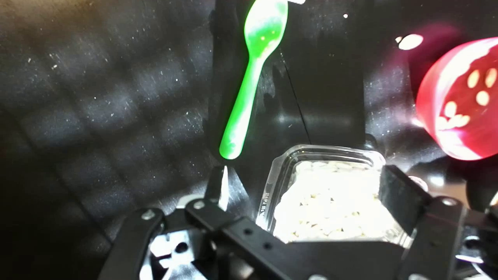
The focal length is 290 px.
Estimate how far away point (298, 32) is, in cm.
25.1
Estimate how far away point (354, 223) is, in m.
0.310
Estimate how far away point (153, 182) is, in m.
0.297
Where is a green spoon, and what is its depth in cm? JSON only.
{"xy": [245, 97], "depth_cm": 26.1}
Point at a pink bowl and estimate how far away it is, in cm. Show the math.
Location: (432, 97)
Edge pixels: (456, 46), (456, 158)
Apparent size = 158 - 46 = 112 px
True size ≈ 10.9 cm
Depth = focal length · true size / apparent size = 290 · 10.9 / 112 = 28.2 cm
